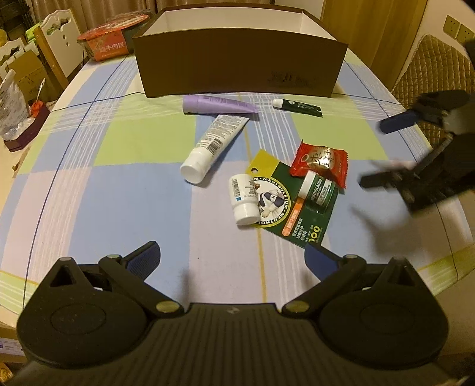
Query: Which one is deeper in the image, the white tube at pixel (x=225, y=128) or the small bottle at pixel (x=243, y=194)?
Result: The white tube is further.
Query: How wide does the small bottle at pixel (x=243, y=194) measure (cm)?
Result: 2.6 centimetres
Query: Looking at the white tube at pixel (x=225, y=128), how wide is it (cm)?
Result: I'd say 3.0 centimetres.
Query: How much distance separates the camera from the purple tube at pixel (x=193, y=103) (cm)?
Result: That's 30.0 centimetres.
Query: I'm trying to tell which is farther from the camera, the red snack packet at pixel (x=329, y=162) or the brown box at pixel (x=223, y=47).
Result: The more distant is the brown box.
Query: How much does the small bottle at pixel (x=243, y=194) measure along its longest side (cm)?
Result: My estimate is 5.1 centimetres.
